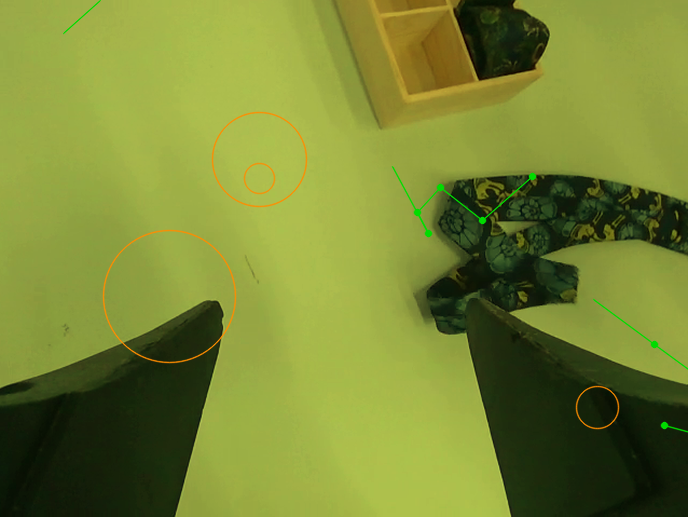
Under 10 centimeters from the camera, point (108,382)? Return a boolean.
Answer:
true
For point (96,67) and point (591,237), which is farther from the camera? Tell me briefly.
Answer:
The farther one is point (591,237).
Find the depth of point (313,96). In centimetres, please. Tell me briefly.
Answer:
Roughly 39.2 centimeters from the viewpoint.
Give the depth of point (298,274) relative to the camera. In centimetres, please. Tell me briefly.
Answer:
About 36.3 centimeters.
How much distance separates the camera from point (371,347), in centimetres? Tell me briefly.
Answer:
37.2 centimeters, roughly.
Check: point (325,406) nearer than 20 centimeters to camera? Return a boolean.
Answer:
false
